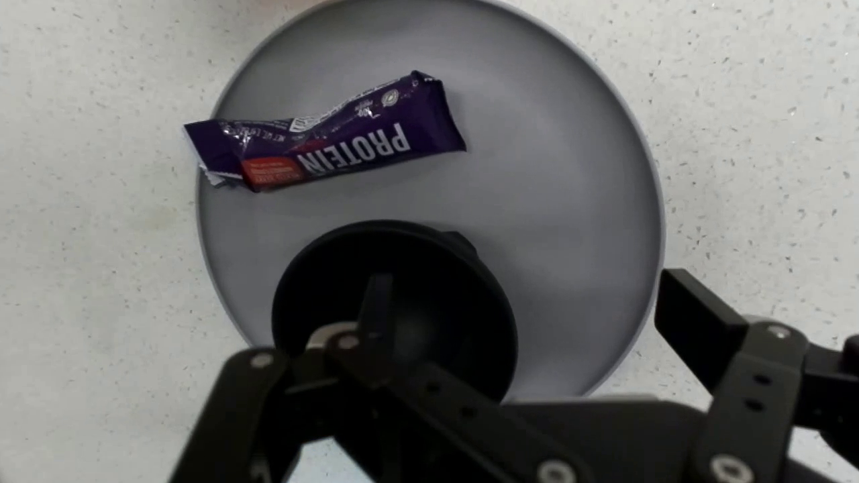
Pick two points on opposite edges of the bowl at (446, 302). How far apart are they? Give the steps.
Actual span ≈ 11.1 cm
Edges: (283, 273), (514, 324)
Span in pixels = √((514 − 283)² + (324 − 273)²) = 237 px
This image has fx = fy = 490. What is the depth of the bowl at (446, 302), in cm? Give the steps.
Depth = focal length × actual span ÷ span in pixels = 490 × 11.1 ÷ 237 = 22.9 cm
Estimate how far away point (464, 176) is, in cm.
26.9
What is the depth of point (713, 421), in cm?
7.9
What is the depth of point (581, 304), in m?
0.278
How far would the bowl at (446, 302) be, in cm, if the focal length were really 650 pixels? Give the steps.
Depth = focal length × actual span ÷ span in pixels = 650 × 11.1 ÷ 237 = 30.4 cm
